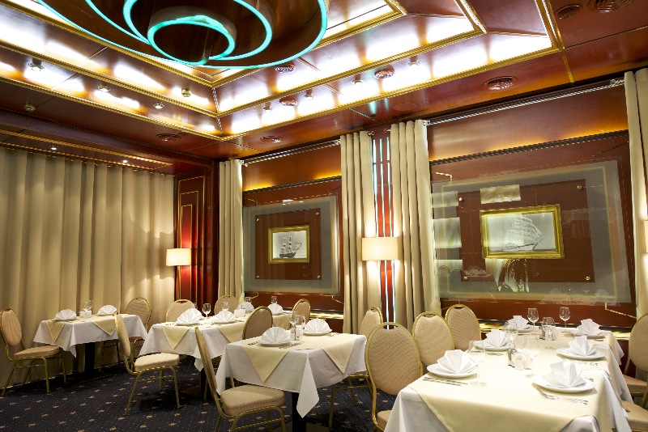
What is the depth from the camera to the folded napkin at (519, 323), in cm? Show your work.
Edge pixels: (513, 316), (529, 328)
Actual span across the view ≈ 17.9 cm
Span in the image = √((529 - 513)² + (328 - 316)²) = 20 px
Focal length ≈ 430 px
Distance from the camera = focal length × actual span / span in the image = 430 × 17.9 / 20 = 384.8 cm
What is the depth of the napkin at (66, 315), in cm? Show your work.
Edge pixels: (54, 316), (76, 316)
Actual span across the view ≈ 27.0 cm
Span in the image = 76 - 54 = 22 px
Distance from the camera = focal length × actual span / span in the image = 430 × 27.0 / 22 = 527.7 cm
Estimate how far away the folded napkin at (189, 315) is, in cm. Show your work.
Edge pixels: (175, 321), (201, 315)
Actual span across the view ≈ 29.1 cm
Span in the image = √((201 - 175)² + (321 - 315)²) = 27 px
Distance from the camera = focal length × actual span / span in the image = 430 × 29.1 / 27 = 463.4 cm
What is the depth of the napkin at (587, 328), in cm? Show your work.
Edge pixels: (577, 327), (599, 327)
Actual span across the view ≈ 17.8 cm
Span in the image = 599 - 577 = 22 px
Distance from the camera = focal length × actual span / span in the image = 430 × 17.8 / 22 = 347.9 cm
